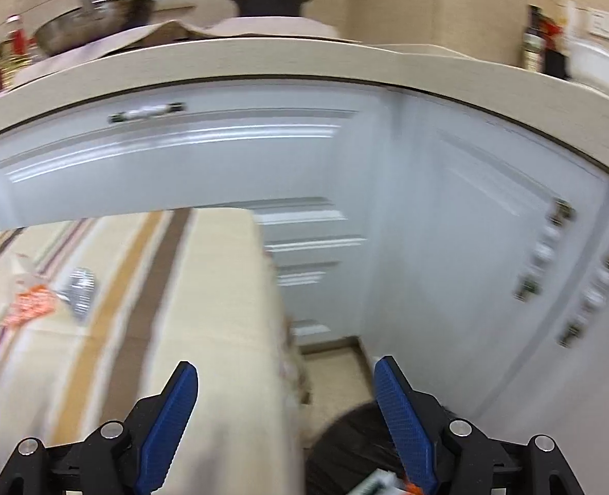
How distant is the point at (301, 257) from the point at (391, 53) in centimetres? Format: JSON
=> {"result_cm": 43.1}
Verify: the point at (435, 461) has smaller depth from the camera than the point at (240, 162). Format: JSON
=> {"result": true}
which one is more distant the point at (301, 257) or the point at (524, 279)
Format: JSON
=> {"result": "point at (301, 257)"}
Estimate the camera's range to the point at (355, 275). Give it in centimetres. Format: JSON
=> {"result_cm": 70.6}
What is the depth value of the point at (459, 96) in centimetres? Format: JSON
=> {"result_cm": 34.3}
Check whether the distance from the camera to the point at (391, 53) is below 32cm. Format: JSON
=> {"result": false}
